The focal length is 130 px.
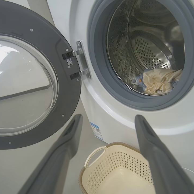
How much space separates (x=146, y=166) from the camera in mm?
445

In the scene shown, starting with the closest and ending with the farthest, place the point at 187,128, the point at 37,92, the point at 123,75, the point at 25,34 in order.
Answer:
the point at 187,128
the point at 25,34
the point at 37,92
the point at 123,75

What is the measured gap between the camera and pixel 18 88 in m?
0.384

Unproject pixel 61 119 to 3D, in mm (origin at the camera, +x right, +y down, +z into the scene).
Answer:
(-135, 85, 498)

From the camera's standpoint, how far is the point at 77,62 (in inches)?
18.06

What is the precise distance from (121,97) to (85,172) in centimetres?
28.3

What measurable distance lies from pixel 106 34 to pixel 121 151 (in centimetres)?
42.6

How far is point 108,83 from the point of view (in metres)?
0.455

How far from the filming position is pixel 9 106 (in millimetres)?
389

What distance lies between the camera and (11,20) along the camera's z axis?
34.1 cm

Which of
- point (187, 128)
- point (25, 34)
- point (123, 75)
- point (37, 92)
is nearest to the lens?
point (187, 128)

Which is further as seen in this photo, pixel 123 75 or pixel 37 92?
pixel 123 75

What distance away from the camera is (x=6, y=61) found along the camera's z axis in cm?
35.0

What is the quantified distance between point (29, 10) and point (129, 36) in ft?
1.395

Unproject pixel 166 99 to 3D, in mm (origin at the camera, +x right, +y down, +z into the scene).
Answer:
(175, 6, 321)

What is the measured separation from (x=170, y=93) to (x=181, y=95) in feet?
0.079

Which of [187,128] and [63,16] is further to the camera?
[63,16]

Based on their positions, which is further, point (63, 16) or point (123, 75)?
point (123, 75)

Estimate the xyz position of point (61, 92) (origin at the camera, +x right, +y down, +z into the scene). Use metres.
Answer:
(-0.125, -0.015, 0.461)

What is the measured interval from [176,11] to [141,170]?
1.611 ft

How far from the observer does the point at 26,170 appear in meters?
0.671

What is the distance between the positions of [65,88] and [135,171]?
410 millimetres

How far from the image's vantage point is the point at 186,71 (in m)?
0.254
